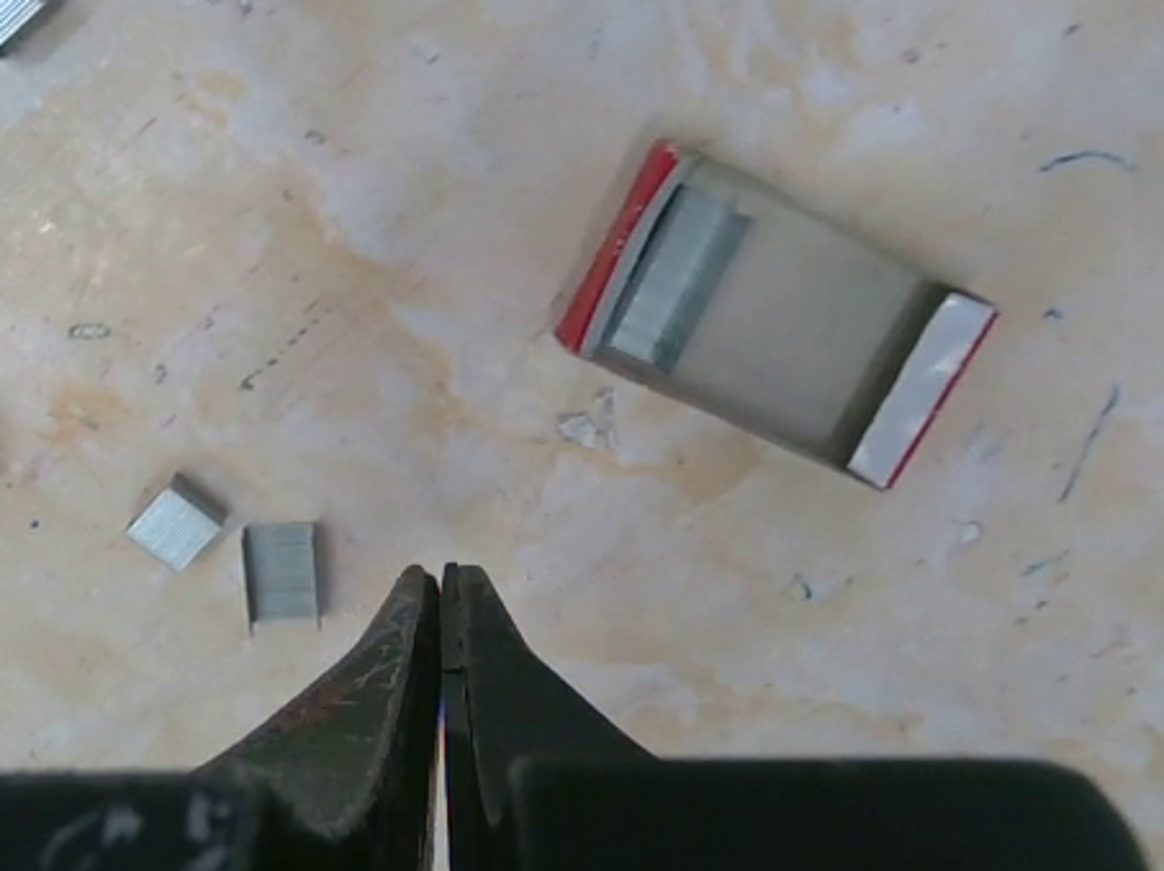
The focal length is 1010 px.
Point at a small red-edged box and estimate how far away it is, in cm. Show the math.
Location: (720, 296)
Endpoints: (727, 418), (827, 224)
Span in pixels = sqrt((827 - 727)^2 + (418 - 224)^2) = 218 px
Real span: about 3.8 cm
Distance from the camera = focal length * real span / span in pixels = 1010 * 3.8 / 218 = 17.6 cm
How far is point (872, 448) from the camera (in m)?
0.181
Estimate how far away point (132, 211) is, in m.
0.162
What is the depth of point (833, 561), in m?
0.198
